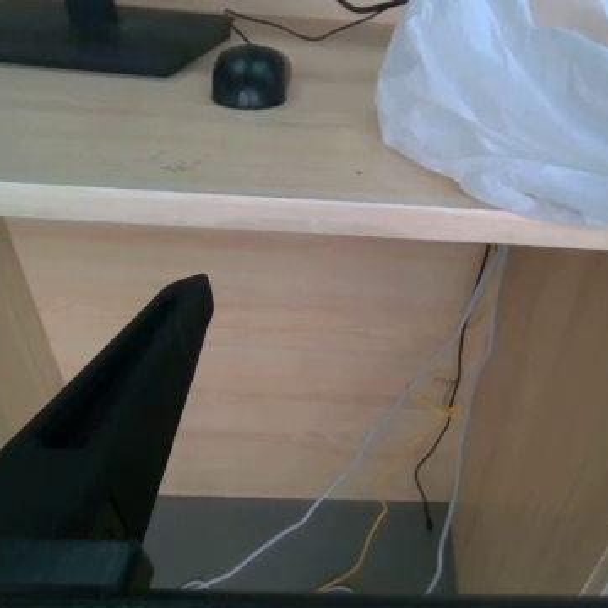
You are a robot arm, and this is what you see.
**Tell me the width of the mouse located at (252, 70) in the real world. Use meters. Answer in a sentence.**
The mouse located at (252, 70) has a width of 0.051 m.

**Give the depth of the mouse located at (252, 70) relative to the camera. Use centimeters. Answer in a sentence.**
The mouse located at (252, 70) lies at roughly 36.9 cm from the camera.

